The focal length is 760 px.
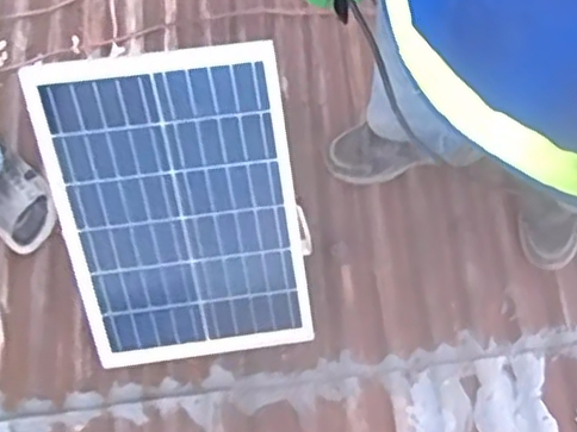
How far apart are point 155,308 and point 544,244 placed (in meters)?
0.682

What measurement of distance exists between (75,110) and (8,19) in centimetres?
68.9

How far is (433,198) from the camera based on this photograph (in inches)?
56.68

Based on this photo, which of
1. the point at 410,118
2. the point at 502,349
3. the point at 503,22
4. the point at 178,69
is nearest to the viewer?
the point at 503,22

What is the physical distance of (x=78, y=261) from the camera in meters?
1.300

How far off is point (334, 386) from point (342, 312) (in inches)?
5.00

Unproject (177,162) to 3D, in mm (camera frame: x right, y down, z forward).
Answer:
(-166, -85, 1197)

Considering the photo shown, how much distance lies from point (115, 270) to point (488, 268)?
0.649 meters

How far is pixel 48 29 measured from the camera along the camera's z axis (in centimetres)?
170.5

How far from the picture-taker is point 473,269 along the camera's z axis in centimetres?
139.7

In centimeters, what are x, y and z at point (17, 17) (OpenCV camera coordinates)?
(-58.4, -43.7, 171.2)

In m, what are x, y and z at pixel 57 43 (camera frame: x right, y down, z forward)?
(-0.492, -0.377, 1.694)

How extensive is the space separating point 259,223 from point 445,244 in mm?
378

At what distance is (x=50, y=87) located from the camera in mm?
1137

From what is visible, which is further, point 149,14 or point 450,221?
point 149,14

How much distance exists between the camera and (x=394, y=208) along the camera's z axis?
144.6cm

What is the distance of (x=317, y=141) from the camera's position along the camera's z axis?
1.546 m

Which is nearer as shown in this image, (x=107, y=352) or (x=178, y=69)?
(x=178, y=69)

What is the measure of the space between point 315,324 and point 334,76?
0.511 meters

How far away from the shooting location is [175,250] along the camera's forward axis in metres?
1.291

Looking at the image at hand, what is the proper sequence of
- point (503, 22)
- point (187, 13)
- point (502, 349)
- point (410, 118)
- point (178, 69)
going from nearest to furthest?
1. point (503, 22)
2. point (410, 118)
3. point (178, 69)
4. point (502, 349)
5. point (187, 13)

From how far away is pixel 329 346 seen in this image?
1.399 m

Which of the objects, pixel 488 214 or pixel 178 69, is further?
pixel 488 214
